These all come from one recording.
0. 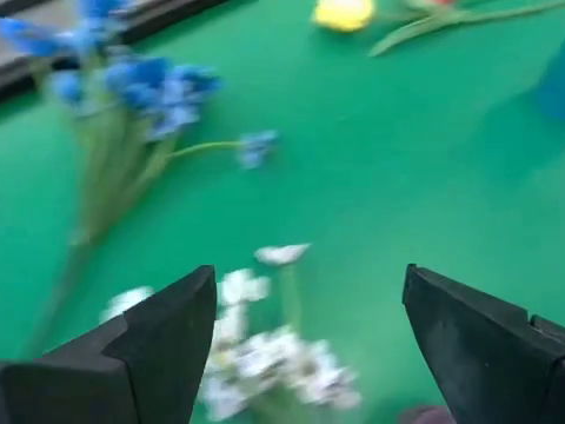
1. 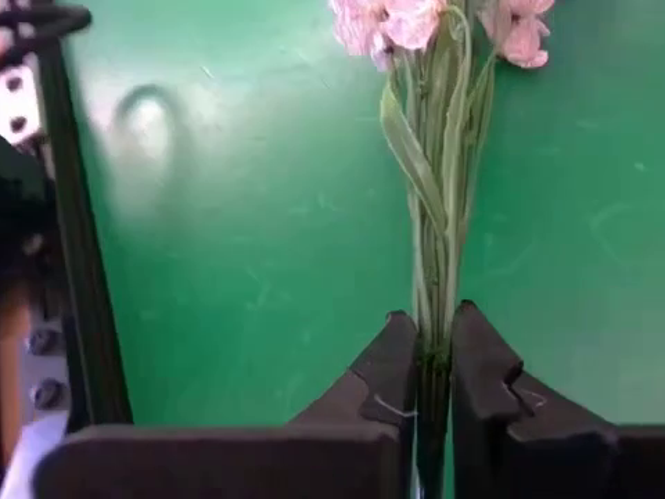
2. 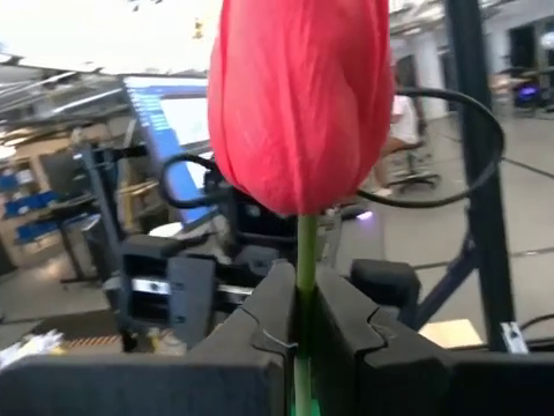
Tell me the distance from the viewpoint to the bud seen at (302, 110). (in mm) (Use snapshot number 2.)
approximately 75 millimeters
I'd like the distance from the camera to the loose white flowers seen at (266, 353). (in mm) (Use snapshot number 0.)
approximately 218 millimeters
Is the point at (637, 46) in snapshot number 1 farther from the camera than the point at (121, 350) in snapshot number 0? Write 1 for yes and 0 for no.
1
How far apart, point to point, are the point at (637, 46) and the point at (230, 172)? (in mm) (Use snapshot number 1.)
approximately 184 millimeters
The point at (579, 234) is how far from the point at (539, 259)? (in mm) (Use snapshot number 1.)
approximately 17 millimeters
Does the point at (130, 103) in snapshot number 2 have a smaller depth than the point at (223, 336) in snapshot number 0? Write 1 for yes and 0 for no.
0
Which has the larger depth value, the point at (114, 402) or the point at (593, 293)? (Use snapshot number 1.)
the point at (114, 402)
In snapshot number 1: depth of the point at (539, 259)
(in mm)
approximately 152 millimeters
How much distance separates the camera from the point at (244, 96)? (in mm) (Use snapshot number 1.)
approximately 230 millimeters
